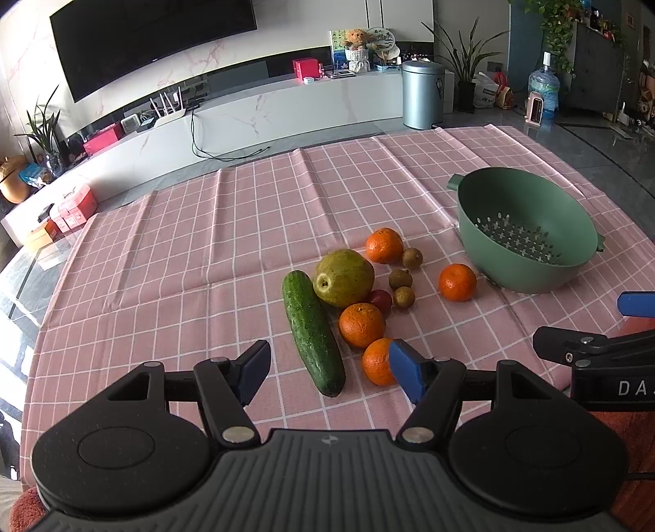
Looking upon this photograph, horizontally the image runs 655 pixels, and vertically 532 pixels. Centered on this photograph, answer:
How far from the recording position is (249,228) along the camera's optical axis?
1.501 ft

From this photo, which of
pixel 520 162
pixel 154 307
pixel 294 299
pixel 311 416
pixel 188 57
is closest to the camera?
pixel 311 416

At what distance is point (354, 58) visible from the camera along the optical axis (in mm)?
1523

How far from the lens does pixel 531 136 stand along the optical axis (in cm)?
153.6

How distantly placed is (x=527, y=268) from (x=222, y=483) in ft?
1.017

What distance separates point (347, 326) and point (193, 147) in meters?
1.683

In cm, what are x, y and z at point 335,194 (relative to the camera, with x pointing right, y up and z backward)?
(1.1, 13.0, -49.3)

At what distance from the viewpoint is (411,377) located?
0.107 meters

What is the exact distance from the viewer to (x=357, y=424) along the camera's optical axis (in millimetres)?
252

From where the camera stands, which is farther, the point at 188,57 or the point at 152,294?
the point at 188,57

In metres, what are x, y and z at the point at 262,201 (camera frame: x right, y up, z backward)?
(-0.113, 0.123, -0.504)

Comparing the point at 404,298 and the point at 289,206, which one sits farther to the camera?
the point at 289,206

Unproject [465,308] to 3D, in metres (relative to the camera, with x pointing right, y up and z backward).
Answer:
(0.154, -0.039, -0.319)

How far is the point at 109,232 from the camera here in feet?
1.721

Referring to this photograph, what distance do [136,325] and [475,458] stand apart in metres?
0.420

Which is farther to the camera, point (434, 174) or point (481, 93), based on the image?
point (481, 93)

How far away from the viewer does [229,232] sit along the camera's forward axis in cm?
45.6

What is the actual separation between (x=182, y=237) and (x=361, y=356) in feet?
1.158

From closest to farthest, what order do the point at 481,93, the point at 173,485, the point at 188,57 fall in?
the point at 173,485 → the point at 188,57 → the point at 481,93

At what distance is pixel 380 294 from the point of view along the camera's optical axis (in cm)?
31.9

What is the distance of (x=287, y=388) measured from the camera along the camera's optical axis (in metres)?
0.283

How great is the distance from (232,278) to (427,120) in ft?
5.310

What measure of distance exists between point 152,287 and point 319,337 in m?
0.274
